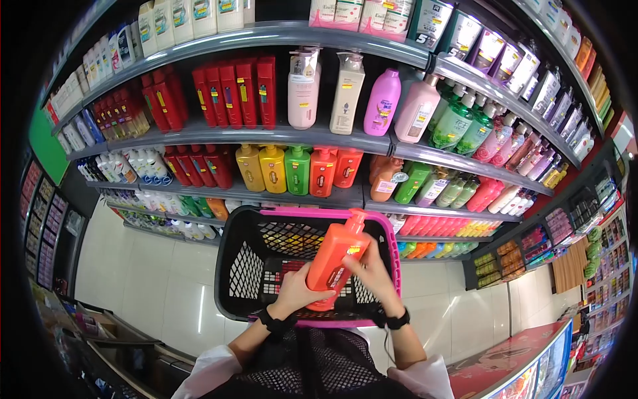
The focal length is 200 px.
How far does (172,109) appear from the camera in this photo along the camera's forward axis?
17.18 inches

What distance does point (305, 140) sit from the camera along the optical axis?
0.603 m

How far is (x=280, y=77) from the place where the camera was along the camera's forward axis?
0.448 m

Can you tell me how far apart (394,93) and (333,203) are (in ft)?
1.772

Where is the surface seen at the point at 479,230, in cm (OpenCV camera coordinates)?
(99.9, 16.4, 110.8)

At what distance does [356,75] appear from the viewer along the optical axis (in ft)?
1.273

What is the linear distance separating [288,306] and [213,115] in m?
0.542

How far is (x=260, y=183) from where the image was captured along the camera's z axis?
0.758 m

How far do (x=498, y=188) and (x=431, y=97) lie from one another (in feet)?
2.185

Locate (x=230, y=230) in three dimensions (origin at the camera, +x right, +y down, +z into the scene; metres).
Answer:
(-0.327, 0.079, 0.600)

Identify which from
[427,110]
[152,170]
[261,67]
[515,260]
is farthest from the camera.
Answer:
[515,260]

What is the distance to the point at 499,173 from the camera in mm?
624

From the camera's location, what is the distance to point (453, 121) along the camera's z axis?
459 millimetres

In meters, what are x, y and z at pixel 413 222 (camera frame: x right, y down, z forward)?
(0.445, 0.090, 1.046)

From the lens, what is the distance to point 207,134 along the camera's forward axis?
538 mm

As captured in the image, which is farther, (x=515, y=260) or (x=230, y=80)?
(x=515, y=260)

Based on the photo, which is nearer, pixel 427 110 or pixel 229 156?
pixel 427 110

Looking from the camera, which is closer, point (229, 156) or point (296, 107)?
point (296, 107)

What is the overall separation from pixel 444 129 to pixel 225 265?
0.791m

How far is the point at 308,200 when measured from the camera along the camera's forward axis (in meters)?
0.867

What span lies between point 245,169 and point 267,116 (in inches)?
10.18

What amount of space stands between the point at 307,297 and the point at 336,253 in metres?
0.115

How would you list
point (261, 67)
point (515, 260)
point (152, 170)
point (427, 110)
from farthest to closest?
point (515, 260)
point (152, 170)
point (427, 110)
point (261, 67)
